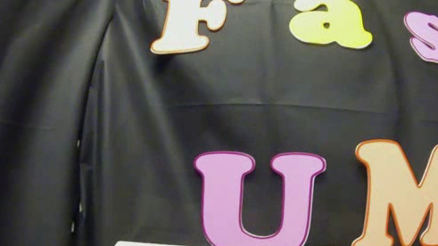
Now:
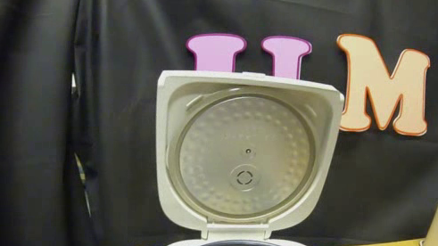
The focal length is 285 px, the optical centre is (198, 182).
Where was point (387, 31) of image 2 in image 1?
[414, 124]
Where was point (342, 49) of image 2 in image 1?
[361, 162]
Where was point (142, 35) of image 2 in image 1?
[148, 152]
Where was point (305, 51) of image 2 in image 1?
[319, 169]
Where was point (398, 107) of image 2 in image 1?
[426, 219]
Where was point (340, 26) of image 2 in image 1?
[359, 129]
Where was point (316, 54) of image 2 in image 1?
[331, 172]
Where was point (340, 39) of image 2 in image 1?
[359, 149]
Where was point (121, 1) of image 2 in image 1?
[127, 112]
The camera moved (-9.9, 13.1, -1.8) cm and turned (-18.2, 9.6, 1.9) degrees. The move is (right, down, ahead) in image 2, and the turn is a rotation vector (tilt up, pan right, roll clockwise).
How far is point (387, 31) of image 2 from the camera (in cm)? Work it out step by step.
In image 1: (414, 124)
Lens distortion: too large to triangulate
Depth by eye ≈ 54.0 cm
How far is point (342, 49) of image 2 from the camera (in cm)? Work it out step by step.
In image 1: (361, 162)
Lens distortion: too large to triangulate
Depth by eye ≈ 57.7 cm
